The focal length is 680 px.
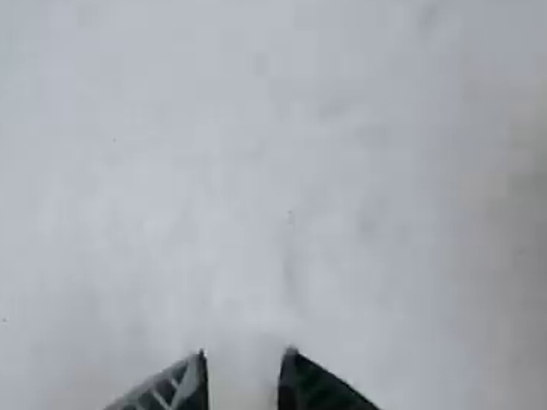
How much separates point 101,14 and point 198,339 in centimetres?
13.6

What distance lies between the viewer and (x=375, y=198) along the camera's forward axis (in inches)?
6.96

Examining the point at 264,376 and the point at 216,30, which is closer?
the point at 264,376

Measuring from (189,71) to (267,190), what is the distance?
5.7 cm

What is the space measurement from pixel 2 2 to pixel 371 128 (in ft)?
0.569

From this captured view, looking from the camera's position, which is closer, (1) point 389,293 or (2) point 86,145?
(1) point 389,293

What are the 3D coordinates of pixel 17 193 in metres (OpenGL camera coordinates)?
(-0.085, 0.004, -0.222)

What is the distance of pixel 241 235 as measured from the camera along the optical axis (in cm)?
18.6

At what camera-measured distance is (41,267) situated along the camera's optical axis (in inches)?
8.03

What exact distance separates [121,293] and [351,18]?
10.5 centimetres

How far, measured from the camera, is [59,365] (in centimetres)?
18.5

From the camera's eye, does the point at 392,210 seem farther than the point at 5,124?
No

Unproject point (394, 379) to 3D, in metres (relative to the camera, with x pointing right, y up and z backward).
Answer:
(0.027, -0.040, -0.154)

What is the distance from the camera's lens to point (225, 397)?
165 millimetres

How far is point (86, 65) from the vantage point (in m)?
0.241

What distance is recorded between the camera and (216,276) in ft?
0.598

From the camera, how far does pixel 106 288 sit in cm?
19.2

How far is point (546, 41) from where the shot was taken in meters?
0.179

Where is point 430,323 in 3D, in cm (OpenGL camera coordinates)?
(3.6, -2.7, -15.7)

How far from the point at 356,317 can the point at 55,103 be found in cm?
13.6

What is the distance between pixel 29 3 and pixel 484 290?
20.8cm
